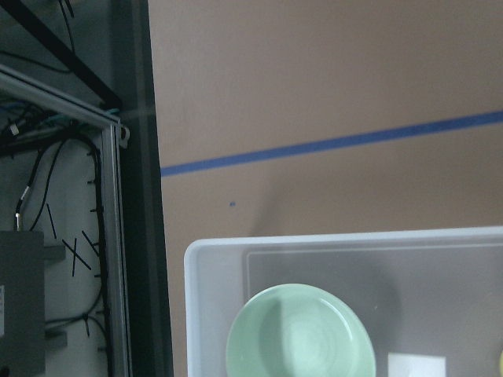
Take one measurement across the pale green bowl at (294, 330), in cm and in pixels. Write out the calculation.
True size ≈ 12.3 cm
Opposite edges: (230, 330), (365, 330)
Size in pixels = 365 − 230 = 135 px
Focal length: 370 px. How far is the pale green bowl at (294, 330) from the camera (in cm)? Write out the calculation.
Distance = focal length × true size ÷ size in pixels = 370 × 12.3 ÷ 135 = 33.7 cm
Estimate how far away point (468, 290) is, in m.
0.299
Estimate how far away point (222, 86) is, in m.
0.380
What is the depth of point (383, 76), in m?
0.334
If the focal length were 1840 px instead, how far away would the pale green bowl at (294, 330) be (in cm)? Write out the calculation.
Distance = focal length × true size ÷ size in pixels = 1840 × 12.3 ÷ 135 = 167.6 cm
